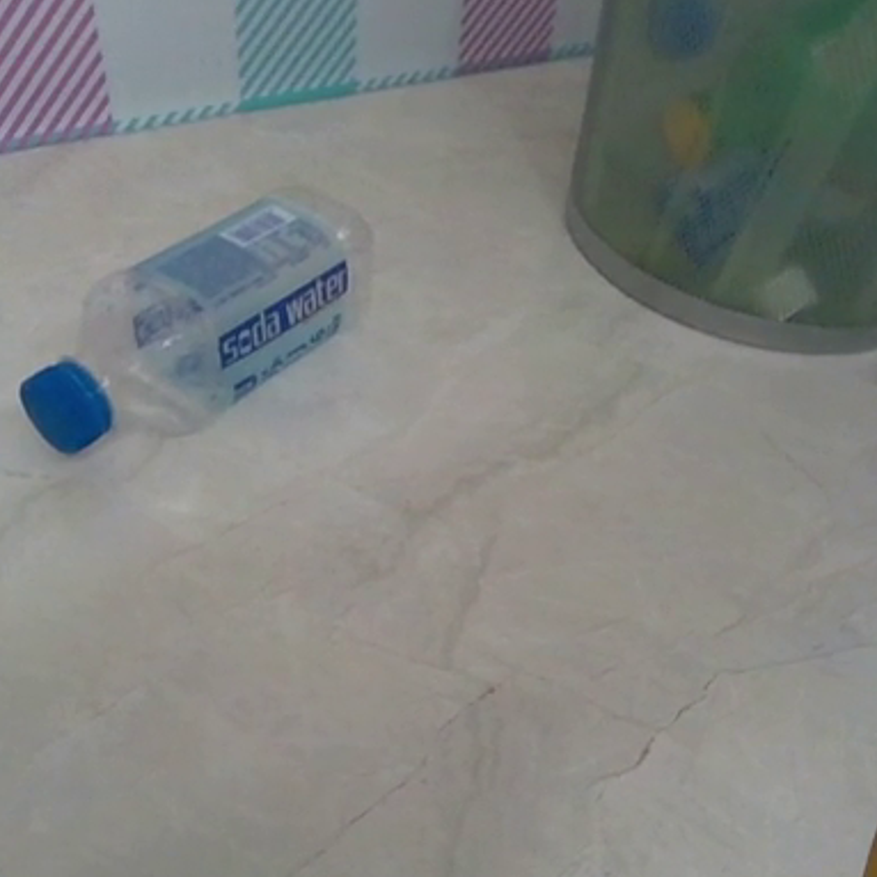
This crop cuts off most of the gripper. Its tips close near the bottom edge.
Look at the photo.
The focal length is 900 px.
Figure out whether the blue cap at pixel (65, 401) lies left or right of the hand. Pretty sure it's left.
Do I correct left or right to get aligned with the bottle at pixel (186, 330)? Confirmed: left.
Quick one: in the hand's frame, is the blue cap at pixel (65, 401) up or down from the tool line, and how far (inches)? The gripper should go 1.1 in down.
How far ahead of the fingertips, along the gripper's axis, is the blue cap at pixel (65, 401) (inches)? 9.6 in from the fingertips.
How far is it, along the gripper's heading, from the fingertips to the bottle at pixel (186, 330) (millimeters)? About 266 mm along the axis.
